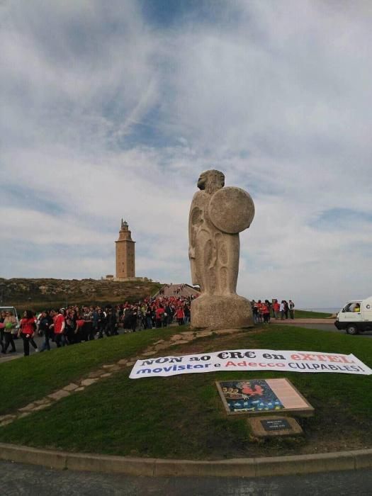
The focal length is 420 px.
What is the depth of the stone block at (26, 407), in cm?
733.6
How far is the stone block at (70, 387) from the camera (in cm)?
803.9
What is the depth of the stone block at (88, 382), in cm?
820.3
